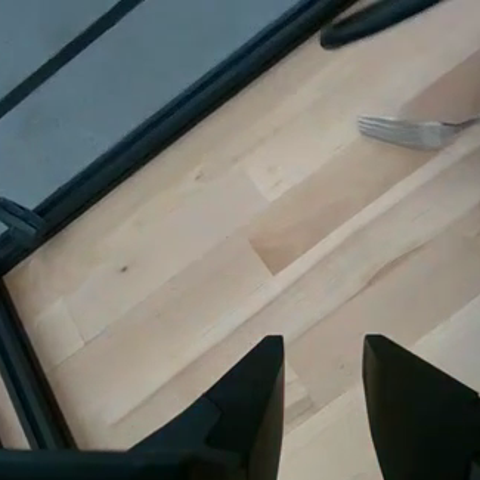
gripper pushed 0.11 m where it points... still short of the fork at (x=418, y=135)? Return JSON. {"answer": true}
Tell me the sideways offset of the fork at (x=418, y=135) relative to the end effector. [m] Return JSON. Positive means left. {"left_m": -0.09}
